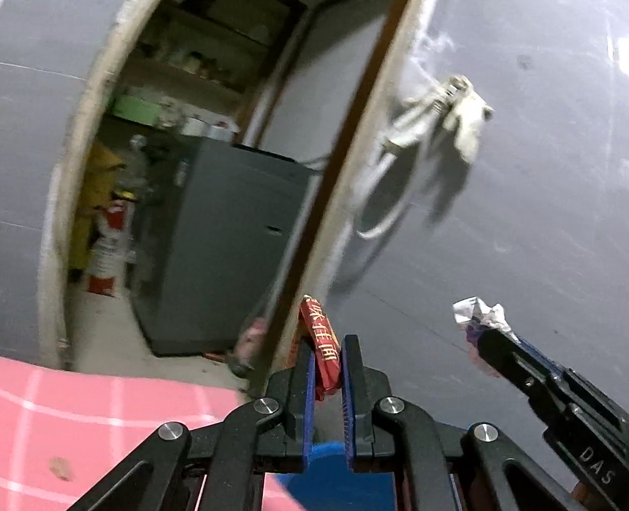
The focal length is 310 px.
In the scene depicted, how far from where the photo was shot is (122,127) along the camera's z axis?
1308mm

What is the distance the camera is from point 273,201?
1167mm

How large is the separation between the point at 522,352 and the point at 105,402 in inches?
14.99

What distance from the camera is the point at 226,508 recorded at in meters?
0.042

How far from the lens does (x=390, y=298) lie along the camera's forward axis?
33.64 inches

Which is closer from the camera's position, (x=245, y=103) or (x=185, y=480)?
(x=185, y=480)

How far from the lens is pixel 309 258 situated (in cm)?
92.6

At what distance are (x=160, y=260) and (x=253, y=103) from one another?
1.219m

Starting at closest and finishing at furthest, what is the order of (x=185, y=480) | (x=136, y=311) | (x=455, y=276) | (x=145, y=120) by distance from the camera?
(x=185, y=480) < (x=455, y=276) < (x=136, y=311) < (x=145, y=120)

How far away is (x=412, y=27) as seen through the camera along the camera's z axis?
0.783 metres

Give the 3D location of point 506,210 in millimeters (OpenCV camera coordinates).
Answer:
(458, -112, 633)

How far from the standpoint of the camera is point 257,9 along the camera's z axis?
1.547 metres

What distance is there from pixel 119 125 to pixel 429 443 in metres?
1.795

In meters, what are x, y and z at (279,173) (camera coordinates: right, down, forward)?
(-0.134, -0.308, 1.135)

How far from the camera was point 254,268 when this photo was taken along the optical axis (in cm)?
120.5

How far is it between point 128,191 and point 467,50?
5.269 ft

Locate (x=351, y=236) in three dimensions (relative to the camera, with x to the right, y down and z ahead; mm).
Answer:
(110, -58, 925)

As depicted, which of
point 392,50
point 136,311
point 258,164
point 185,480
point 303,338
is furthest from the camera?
point 136,311

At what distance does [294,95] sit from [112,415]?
1.681 m

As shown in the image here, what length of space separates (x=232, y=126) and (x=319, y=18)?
3.017 feet

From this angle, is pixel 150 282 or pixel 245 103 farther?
pixel 245 103

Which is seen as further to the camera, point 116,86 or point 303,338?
point 116,86

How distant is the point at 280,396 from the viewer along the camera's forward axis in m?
0.083
